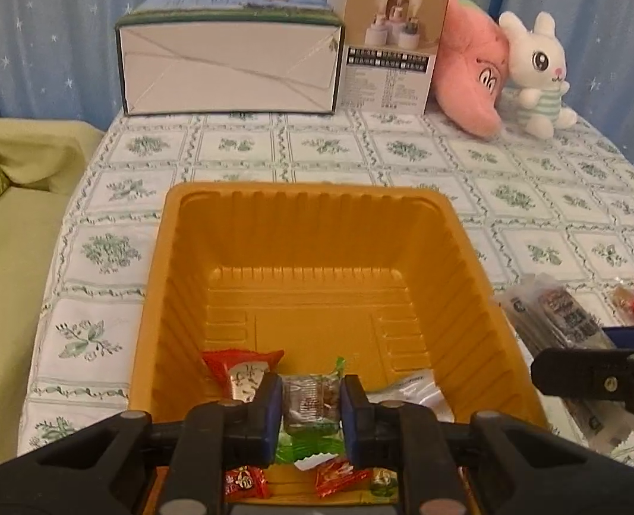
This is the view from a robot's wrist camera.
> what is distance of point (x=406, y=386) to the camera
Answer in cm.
Approximately 26.8 cm
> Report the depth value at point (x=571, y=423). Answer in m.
Approximately 0.274 m
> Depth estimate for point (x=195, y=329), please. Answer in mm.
Approximately 284 mm
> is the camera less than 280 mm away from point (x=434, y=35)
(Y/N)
N
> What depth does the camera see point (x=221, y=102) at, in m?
Approximately 0.528 m
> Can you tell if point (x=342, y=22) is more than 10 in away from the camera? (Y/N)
Y
